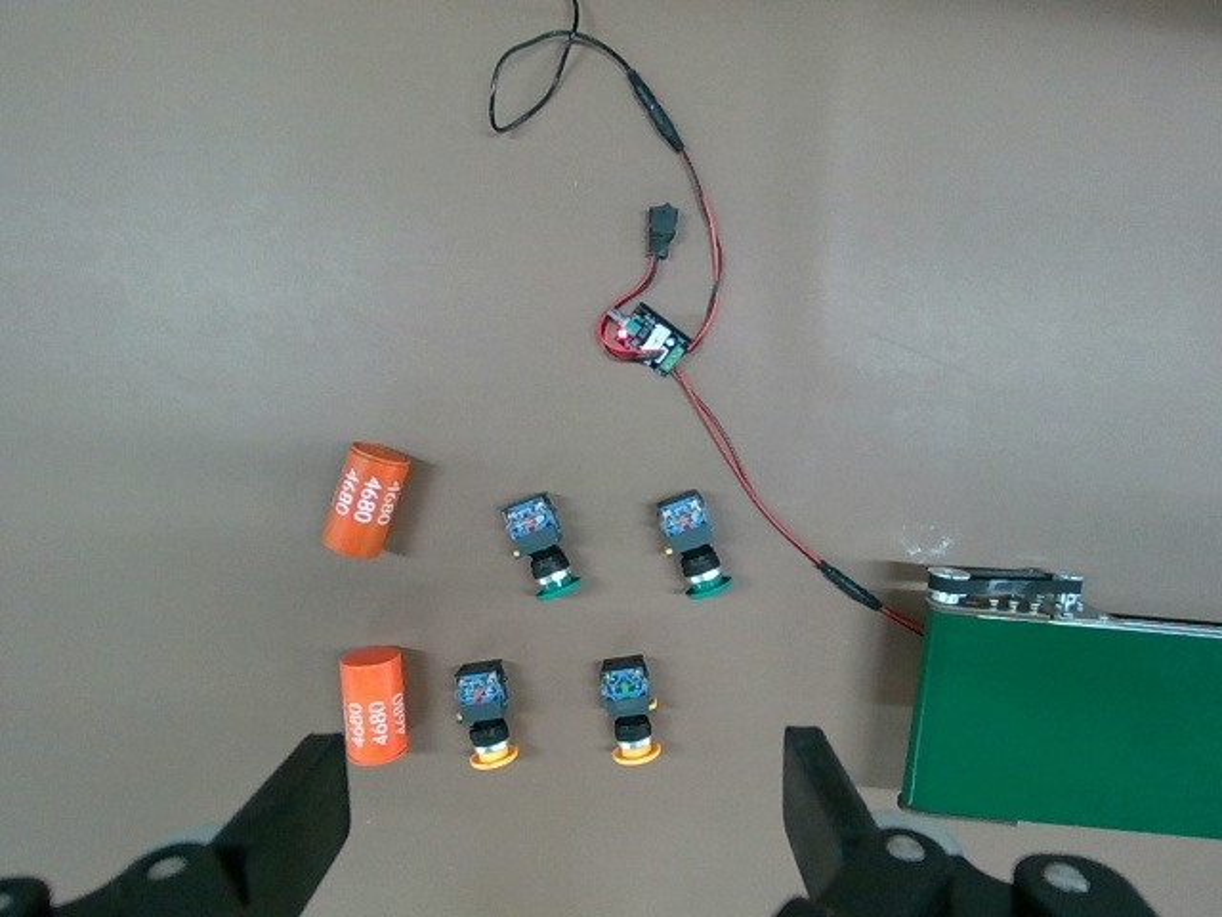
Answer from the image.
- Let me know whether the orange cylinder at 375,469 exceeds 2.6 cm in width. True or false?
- true
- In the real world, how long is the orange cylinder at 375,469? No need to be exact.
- Roughly 9 cm.
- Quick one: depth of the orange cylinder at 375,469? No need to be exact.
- Its depth is about 54 cm.
